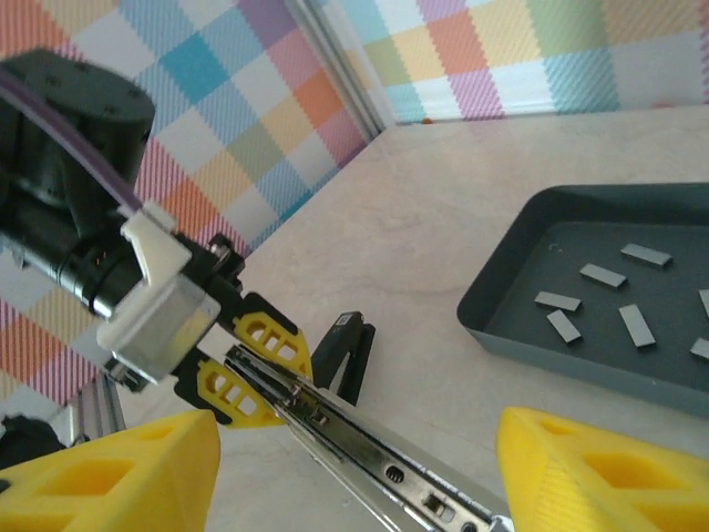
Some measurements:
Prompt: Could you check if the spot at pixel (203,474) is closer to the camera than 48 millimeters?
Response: no

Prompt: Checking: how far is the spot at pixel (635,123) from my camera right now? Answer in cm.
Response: That's 50.2 centimeters.

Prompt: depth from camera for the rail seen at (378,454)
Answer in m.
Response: It's roughly 0.180 meters from the lens.

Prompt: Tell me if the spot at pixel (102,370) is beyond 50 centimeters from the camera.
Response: yes

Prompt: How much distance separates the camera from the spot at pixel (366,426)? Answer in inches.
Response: About 7.8 inches from the camera.

